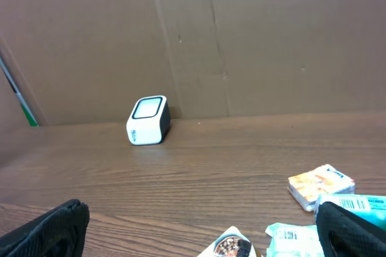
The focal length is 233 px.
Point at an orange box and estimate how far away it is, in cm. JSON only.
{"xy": [322, 186], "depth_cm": 31.7}
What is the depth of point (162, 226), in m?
0.335
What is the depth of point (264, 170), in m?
0.411
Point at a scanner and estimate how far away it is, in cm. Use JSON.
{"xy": [149, 118], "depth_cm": 57.0}
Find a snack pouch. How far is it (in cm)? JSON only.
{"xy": [231, 245], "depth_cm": 24.8}
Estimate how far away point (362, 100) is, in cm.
53.8
